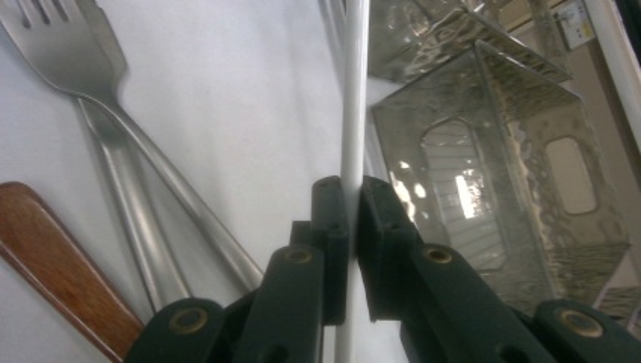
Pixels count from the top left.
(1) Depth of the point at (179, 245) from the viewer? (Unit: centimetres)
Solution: Depth: 12.5 centimetres.
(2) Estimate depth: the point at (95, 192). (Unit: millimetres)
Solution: The camera is 112 millimetres from the point at (95, 192).
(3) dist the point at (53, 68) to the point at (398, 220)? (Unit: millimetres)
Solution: 120 millimetres or so.
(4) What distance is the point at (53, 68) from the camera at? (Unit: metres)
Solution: The camera is 0.108 metres from the point at (53, 68).
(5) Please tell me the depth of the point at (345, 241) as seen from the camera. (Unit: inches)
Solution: The camera is 3.0 inches from the point at (345, 241).
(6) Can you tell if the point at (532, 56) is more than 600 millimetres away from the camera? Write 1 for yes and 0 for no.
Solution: 0
